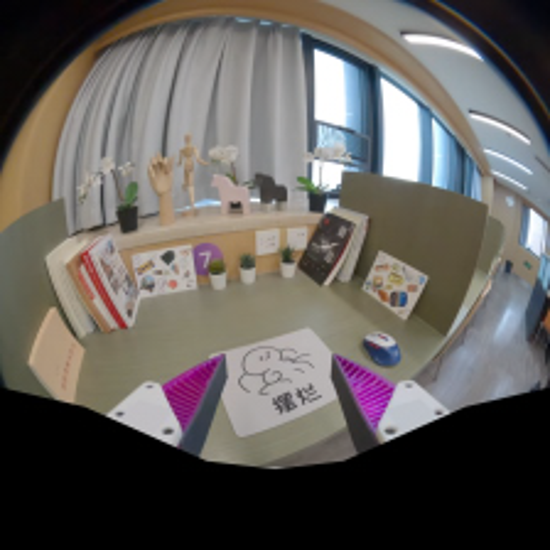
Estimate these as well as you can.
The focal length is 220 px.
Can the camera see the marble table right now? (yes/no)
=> No
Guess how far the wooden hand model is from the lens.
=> Around 59.5 cm.
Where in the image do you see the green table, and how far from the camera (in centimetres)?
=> [148, 344], 44.6 cm
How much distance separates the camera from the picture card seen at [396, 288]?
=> Somewhere near 59.4 cm.
